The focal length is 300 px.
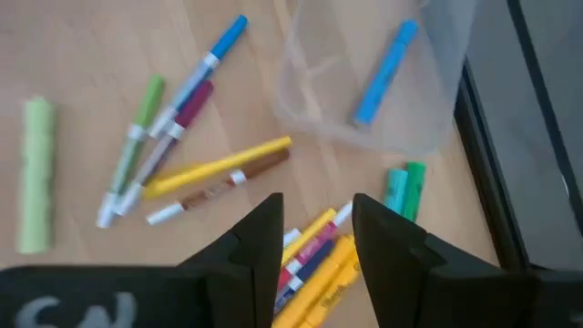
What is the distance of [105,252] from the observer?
0.815ft

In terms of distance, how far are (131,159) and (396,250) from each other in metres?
0.24

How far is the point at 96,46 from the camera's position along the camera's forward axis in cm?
25.1

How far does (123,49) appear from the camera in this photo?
25.6 centimetres

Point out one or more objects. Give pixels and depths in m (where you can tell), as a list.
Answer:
- teal-green marker (395, 189): 0.292 m
- clear plastic tub (417, 96)

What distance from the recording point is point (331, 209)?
0.29 metres

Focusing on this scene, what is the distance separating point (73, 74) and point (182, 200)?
5.52 inches

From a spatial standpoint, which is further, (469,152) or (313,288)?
(469,152)

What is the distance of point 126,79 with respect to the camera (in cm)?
25.6

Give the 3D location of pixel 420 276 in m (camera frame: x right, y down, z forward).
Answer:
(0.027, 0.024, 0.062)

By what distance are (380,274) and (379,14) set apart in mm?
304

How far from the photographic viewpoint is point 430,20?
0.31 metres

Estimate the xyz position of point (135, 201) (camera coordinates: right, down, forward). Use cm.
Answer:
(-13.4, 3.3, 25.2)

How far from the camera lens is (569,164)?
4.997ft

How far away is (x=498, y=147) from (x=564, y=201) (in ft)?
1.63

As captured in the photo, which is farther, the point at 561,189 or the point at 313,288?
the point at 561,189

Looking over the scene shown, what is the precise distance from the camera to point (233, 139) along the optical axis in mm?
275

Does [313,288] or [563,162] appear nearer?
[313,288]
